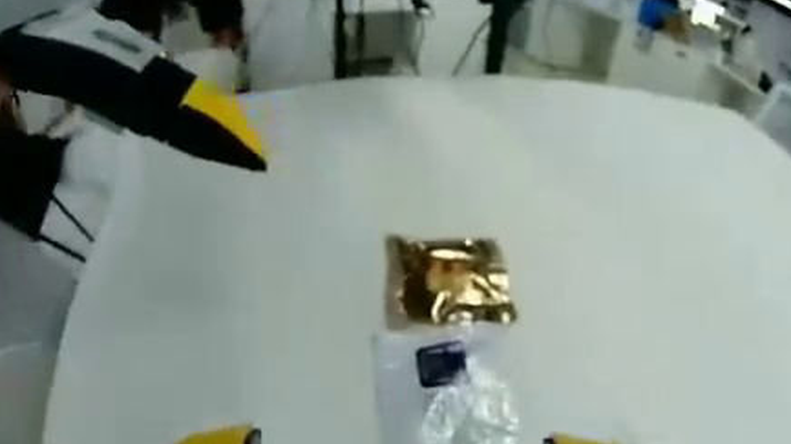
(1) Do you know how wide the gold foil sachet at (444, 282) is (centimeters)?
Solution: 6.5
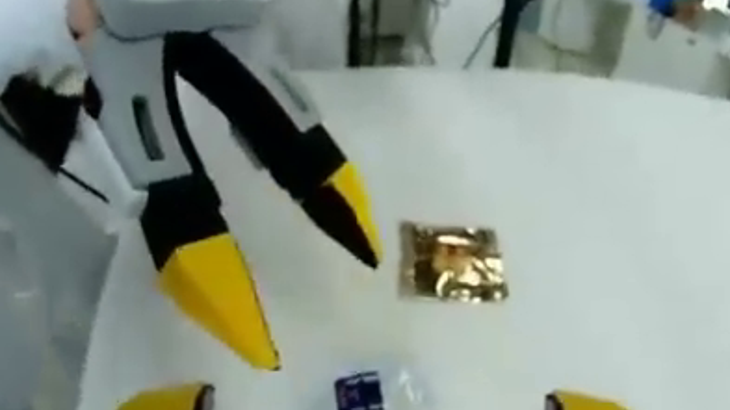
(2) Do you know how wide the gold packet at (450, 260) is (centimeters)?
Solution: 6.6
